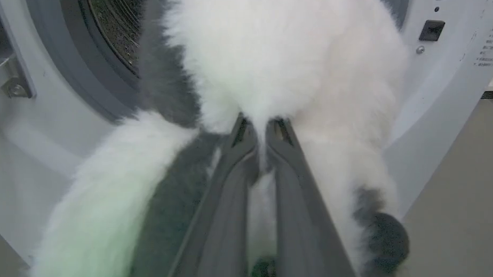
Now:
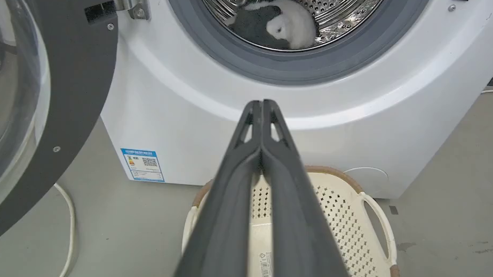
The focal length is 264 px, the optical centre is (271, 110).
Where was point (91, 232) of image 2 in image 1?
out of view
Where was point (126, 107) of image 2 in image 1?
[24, 208]
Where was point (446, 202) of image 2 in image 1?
[427, 238]
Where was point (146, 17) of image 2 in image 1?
[28, 93]
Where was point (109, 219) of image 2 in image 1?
out of view
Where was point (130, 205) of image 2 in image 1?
out of view
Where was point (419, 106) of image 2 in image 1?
[395, 158]
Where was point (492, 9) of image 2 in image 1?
[466, 49]
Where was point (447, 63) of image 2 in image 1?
[421, 110]
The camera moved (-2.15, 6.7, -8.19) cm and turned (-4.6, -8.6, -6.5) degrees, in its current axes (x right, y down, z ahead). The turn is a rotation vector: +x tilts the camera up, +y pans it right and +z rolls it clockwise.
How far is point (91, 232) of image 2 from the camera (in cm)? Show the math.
Match in image 1: out of view, so can't triangulate
Depth ≈ 50.8 cm
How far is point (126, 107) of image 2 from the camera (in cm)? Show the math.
Match in image 1: (24, 208)
Lens distortion: too large to triangulate
Depth ≈ 44.9 cm
